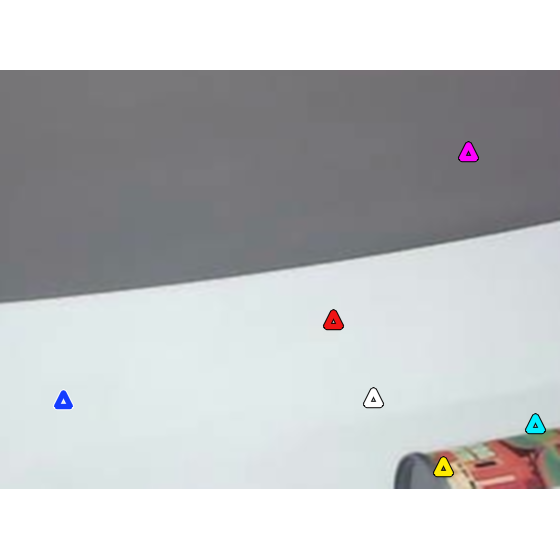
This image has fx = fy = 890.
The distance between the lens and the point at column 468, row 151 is 35.2 inches.
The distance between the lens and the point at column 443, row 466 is 11.2 inches.
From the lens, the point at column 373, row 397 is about 16.0 inches away.
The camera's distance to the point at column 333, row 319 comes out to 17.8 inches.
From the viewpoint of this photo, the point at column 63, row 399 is 16.0 inches away.
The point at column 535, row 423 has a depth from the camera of 15.5 inches.
